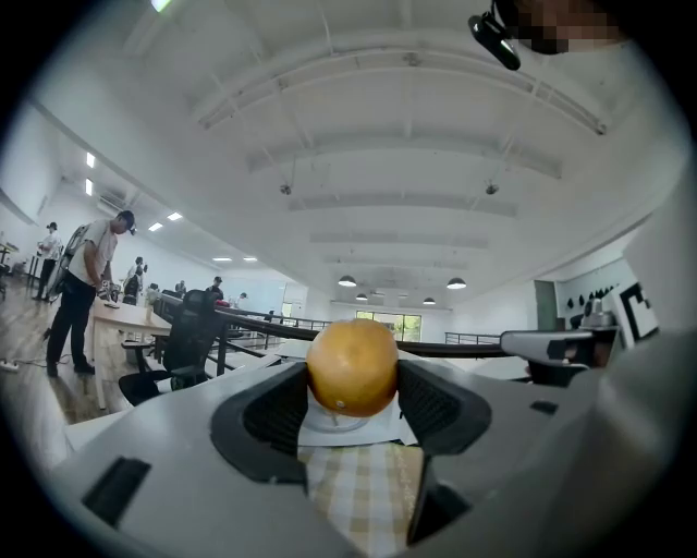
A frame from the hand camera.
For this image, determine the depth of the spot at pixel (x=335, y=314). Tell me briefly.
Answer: Close to 25.3 feet.
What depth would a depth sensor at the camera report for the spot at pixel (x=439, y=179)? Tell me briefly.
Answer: I'd estimate 8.5 feet.
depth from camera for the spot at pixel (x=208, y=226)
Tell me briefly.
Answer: Estimated at 7.1 feet.
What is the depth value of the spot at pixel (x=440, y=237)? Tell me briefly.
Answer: About 14.1 feet.
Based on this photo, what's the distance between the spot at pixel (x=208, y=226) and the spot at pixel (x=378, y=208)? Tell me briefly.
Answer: Looks like 11.5 feet.
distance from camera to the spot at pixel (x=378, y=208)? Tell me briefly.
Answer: Maybe 12.2 feet.
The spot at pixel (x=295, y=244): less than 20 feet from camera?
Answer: Yep
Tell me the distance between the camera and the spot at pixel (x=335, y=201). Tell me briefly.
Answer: I'd say 11.9 feet.
